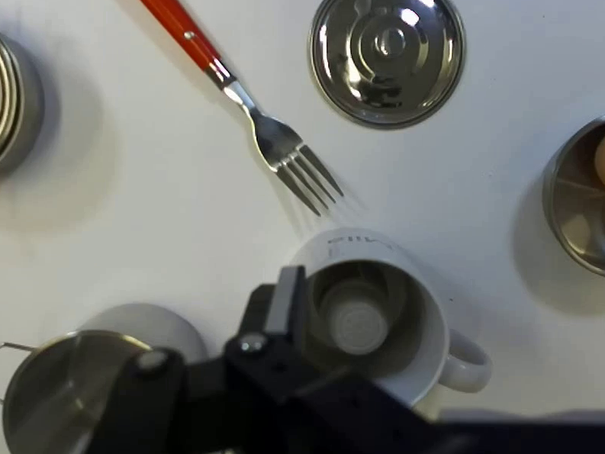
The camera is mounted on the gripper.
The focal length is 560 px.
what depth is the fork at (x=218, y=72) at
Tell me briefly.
That's 33.0 centimetres.
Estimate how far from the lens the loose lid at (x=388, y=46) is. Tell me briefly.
32.5 centimetres, roughly.
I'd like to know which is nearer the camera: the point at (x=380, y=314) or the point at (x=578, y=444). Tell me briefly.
The point at (x=578, y=444), by the look of it.
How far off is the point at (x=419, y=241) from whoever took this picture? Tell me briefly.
I'd estimate 34.1 centimetres.
